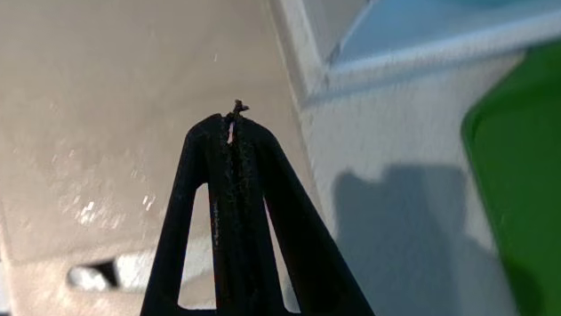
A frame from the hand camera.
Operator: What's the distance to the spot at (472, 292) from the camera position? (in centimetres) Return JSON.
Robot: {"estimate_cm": 45.7}
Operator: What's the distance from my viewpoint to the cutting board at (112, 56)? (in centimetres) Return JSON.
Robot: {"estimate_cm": 43.3}
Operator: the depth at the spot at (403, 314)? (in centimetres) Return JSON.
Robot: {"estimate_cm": 44.6}
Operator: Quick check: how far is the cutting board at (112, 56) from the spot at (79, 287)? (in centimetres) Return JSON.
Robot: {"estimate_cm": 17.9}
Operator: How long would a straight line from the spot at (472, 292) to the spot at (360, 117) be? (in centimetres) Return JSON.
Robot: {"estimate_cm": 15.5}
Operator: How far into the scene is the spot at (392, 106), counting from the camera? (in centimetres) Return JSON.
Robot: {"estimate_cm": 47.3}
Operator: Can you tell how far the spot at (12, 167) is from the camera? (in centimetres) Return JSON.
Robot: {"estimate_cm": 40.8}
